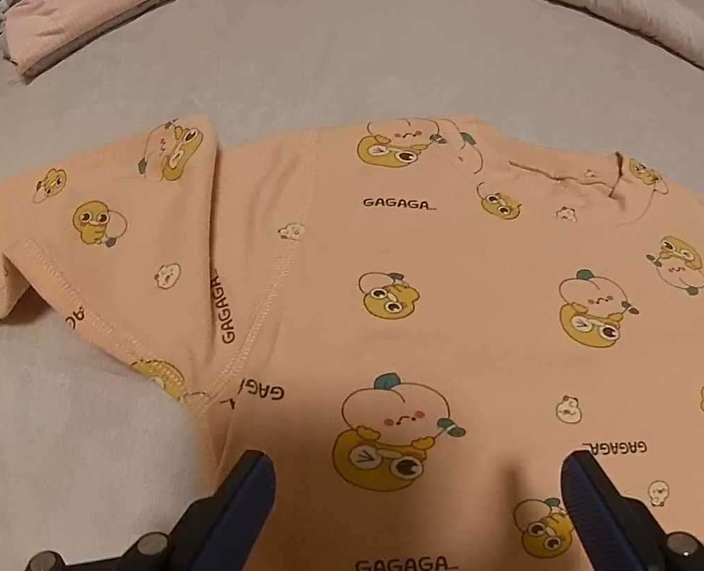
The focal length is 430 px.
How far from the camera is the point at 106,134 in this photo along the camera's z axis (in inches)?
9.76

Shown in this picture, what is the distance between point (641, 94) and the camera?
0.320 m

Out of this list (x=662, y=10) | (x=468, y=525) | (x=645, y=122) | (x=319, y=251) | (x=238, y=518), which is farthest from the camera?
(x=662, y=10)

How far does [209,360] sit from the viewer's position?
15.7 centimetres

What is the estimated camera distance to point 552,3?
16.84 inches

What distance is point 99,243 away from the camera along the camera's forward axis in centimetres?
16.3

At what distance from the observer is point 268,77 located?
0.278m

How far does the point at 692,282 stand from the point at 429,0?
0.379 metres

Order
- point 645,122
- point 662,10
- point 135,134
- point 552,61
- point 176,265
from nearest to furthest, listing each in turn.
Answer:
point 176,265 < point 135,134 < point 645,122 < point 552,61 < point 662,10

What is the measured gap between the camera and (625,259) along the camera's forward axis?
19.9cm

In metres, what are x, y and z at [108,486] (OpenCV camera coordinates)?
(-0.099, 0.072, 0.135)

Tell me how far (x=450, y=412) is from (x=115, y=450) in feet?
0.438

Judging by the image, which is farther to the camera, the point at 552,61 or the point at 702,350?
the point at 552,61

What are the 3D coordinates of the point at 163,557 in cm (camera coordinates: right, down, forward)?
(-4.0, 5.0, 6.6)

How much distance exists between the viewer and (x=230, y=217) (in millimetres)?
202

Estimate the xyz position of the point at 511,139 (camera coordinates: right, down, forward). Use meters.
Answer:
(0.096, -0.095, 0.247)

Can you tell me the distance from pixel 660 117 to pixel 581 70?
8.6 centimetres

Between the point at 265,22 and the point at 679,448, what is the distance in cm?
43.5

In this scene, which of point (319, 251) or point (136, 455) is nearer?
point (136, 455)

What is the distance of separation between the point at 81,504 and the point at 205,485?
0.058 m

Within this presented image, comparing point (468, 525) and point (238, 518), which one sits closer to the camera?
point (238, 518)

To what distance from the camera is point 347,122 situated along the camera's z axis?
0.249 meters

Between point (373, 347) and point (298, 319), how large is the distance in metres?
0.032
